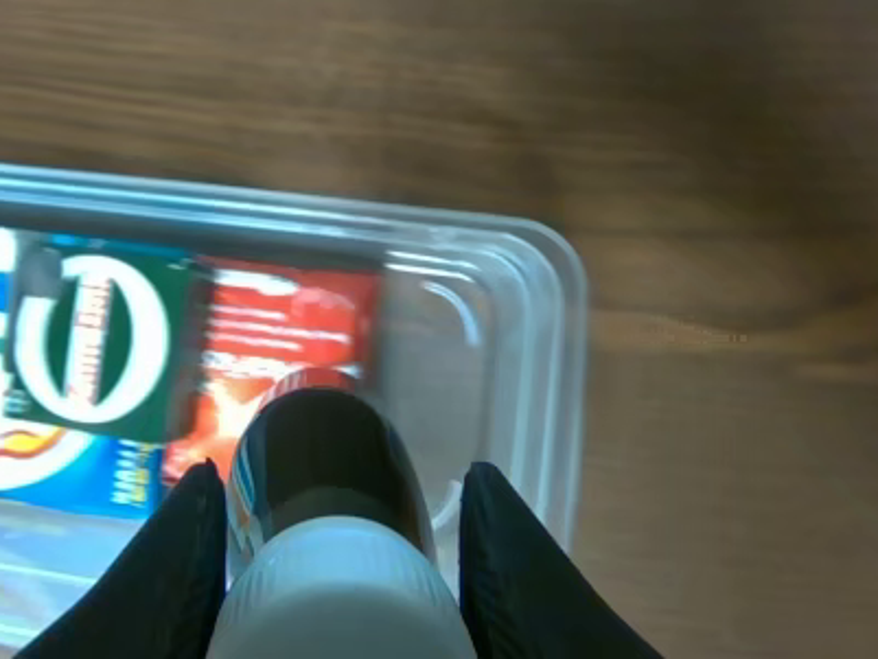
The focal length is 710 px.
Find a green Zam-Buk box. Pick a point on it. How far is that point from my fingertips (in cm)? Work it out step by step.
Where the fingertips would meet: at (346, 523), depth: about 9.5 cm
Green Zam-Buk box: at (114, 296), depth: about 23.7 cm
Forward = object depth - fingertip depth = 23.7 - 9.5 = 14.2 cm
Right of the fingertips: about -7.8 cm
Down from the fingertips: about -2.3 cm
Total distance = sqrt(forward^2 + right^2 + down^2) = sqrt(14.2^2 + (-7.8)^2 + (-2.3)^2) = 16.4 cm
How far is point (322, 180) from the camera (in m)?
0.30
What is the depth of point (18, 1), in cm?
31.6
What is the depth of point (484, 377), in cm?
28.6
